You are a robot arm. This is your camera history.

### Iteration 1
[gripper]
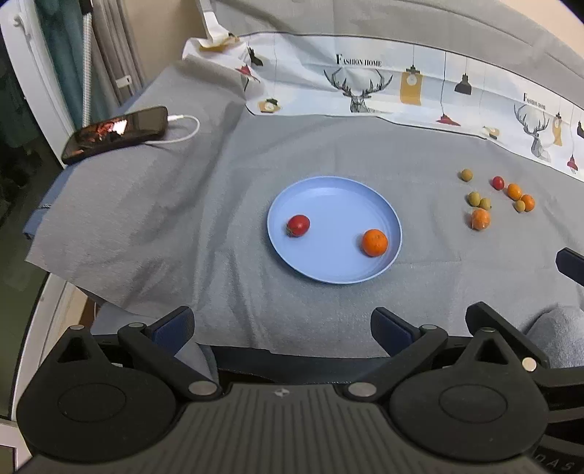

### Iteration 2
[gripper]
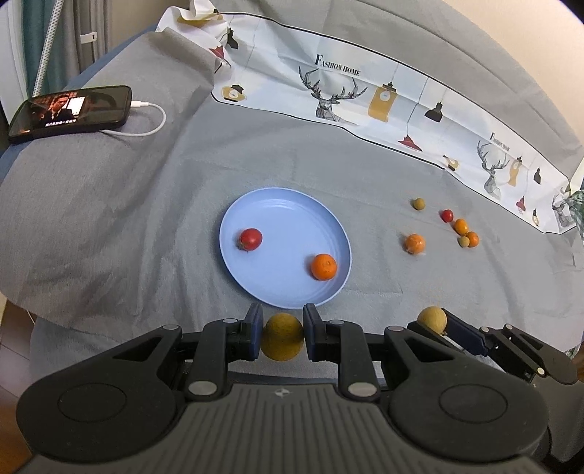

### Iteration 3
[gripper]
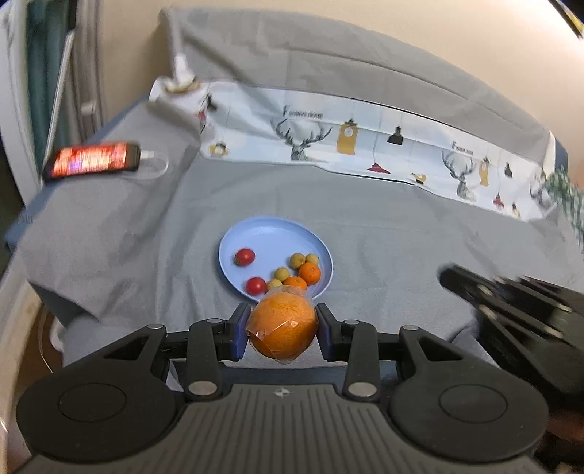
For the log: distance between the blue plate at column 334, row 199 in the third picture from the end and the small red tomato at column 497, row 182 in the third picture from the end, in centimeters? 39.8
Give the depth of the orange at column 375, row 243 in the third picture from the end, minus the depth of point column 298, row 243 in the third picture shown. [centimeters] -15.4
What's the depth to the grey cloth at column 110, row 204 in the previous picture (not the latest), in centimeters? 24.5
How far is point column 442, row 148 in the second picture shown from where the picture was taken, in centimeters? 68.6
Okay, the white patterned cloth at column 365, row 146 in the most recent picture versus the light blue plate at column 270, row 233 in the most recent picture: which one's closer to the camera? light blue plate
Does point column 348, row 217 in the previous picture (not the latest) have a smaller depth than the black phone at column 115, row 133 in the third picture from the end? No.
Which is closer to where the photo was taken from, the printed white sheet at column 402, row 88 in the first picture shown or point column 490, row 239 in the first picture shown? point column 490, row 239 in the first picture shown
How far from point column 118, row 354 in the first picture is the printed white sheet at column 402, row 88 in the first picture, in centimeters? 80.6
